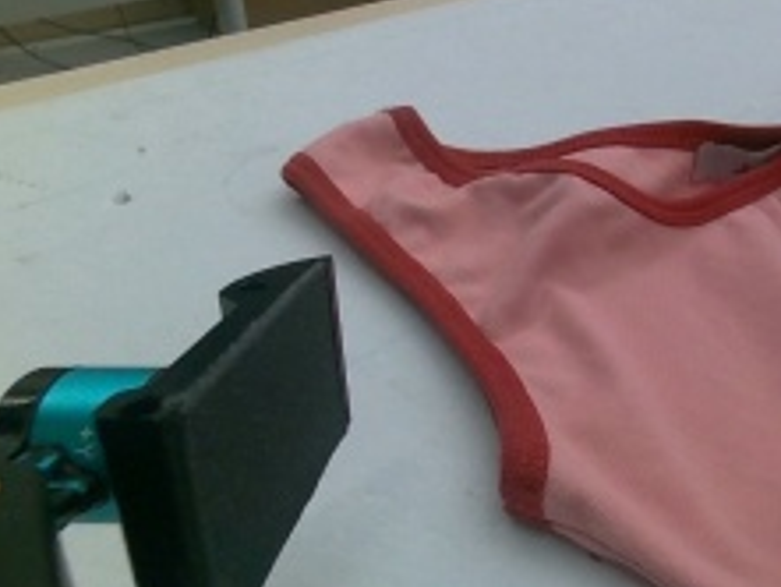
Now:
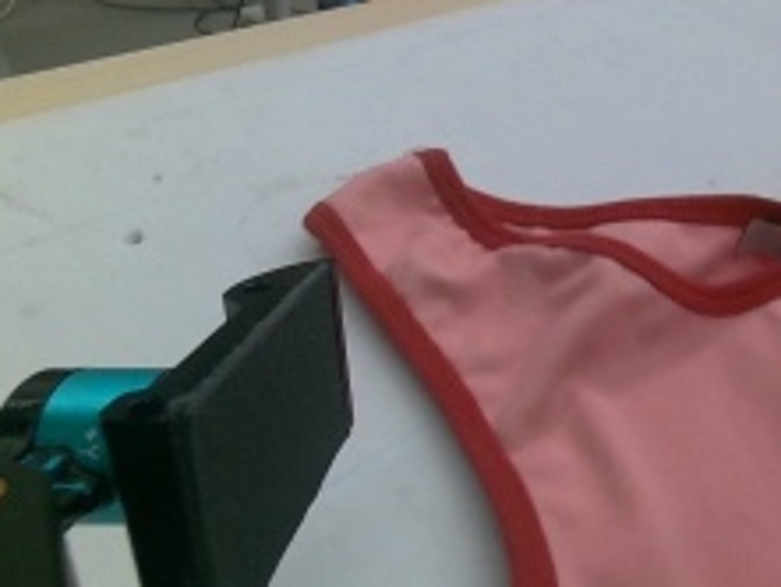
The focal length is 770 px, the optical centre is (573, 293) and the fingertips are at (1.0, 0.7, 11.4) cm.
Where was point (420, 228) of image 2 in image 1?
[394, 173]
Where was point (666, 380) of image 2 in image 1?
[635, 279]
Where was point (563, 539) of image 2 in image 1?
[549, 403]
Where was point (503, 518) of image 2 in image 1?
[491, 394]
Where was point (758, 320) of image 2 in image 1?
[719, 228]
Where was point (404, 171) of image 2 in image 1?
[375, 126]
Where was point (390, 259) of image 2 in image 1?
[367, 197]
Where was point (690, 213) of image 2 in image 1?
[646, 139]
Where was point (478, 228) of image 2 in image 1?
[449, 170]
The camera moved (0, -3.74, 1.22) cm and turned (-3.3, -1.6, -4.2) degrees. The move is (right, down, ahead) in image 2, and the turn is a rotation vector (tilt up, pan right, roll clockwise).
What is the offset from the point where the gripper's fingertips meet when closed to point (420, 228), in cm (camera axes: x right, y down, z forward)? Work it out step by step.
Match in image 1: (394, 173)
Lens distortion: small
Corrected for the turn = (394, 173) rotated by (3.3, 1.6, 4.2) degrees = (426, 116)
Shift in y = 116 - 228 = -112 px
Pixels from centre = 116 - 293 = -177 px
Depth = (focal length × move down - pixels from centre × move ahead) / shift = (770 × (-3.74) - (-177) × 1.22) / (-112) = (-2879.8 - (-215.94)) / (-112) = -2663.86 / (-112) = 23.8 cm
Right of the camera = (x - centre x) × depth / focal length = (420 - 573) × 23.8 / 770 = -4.7 cm
Down from the camera = (y - centre y) × depth / focal length = (228 - 293) × 23.8 / 770 = -2.0 cm
From the fingertips = (right, down, depth) - fingertips = (-4.7, -2.0, 23.8) - (1.0, 0.7, 11.4) = (-5.7, -2.7, 12.4) cm
Between the fingers? no
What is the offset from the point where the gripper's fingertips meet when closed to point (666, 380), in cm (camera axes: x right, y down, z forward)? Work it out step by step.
Match in image 1: (635, 279)
Lens distortion: small
Corrected for the turn = (635, 279) rotated by (3.3, 1.6, 4.2) degrees = (659, 240)
Shift in y = 240 - 380 = -140 px
Pixels from centre = 240 - 293 = -53 px
Depth = (focal length × move down - pixels from centre × move ahead) / shift = (770 × (-3.74) - (-53) × 1.22) / (-140) = (-2879.8 - (-64.66)) / (-140) = -2815.14 / (-140) = 20.1 cm
Right of the camera = (x - centre x) × depth / focal length = (666 - 573) × 20.1 / 770 = 2.4 cm
Down from the camera = (y - centre y) × depth / focal length = (380 - 293) × 20.1 / 770 = 2.3 cm
From the fingertips = (right, down, depth) - fingertips = (2.4, 2.3, 20.1) - (1.0, 0.7, 11.4) = (1.4, 1.6, 8.7) cm
Between the fingers? no
